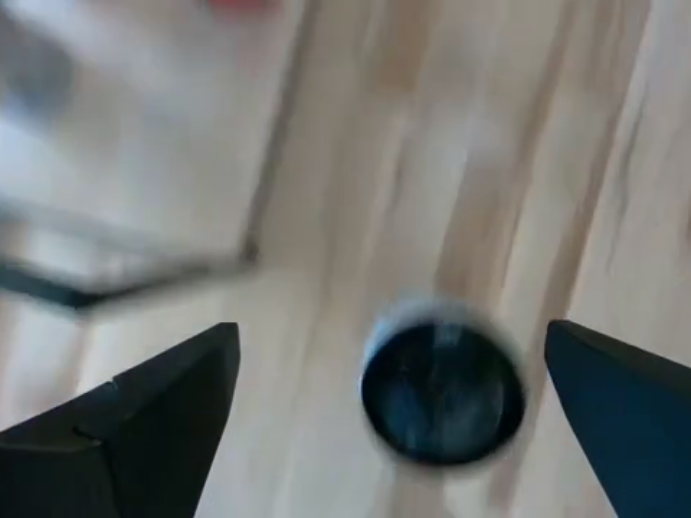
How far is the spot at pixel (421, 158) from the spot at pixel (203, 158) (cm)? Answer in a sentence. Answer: The spot at pixel (203, 158) lies at a distance from the spot at pixel (421, 158) of about 13.5 centimetres.
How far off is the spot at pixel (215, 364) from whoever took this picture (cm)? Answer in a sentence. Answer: The distance between the camera and the spot at pixel (215, 364) comes out to 9.1 centimetres.
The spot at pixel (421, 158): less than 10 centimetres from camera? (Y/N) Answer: N
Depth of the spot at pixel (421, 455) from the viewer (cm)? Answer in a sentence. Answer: The camera sees the spot at pixel (421, 455) at a depth of 16.5 centimetres.
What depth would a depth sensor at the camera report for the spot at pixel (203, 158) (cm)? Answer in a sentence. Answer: The spot at pixel (203, 158) lies at roughly 27.2 centimetres from the camera.
